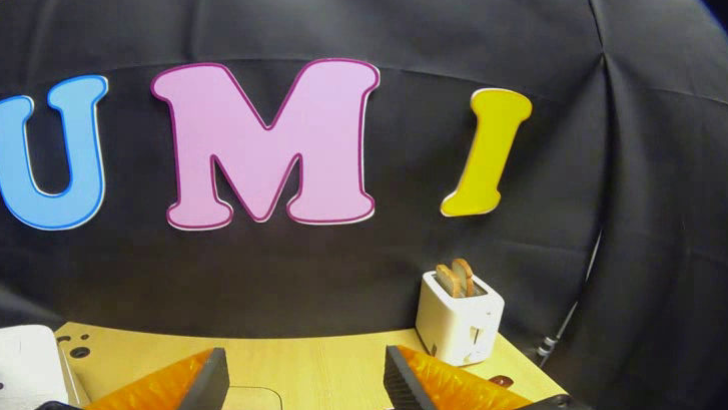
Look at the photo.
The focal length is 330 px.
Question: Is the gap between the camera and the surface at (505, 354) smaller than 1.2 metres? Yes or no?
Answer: Yes.

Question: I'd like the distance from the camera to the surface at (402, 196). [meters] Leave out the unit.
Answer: 0.597

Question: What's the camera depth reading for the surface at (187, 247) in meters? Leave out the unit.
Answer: 0.506

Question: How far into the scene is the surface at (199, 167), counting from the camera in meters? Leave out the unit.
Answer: 0.450

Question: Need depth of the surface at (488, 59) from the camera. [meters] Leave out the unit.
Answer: 0.545

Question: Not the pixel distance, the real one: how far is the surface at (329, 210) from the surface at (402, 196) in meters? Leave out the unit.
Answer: 0.142

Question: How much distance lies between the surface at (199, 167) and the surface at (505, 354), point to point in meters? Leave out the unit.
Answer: 0.742

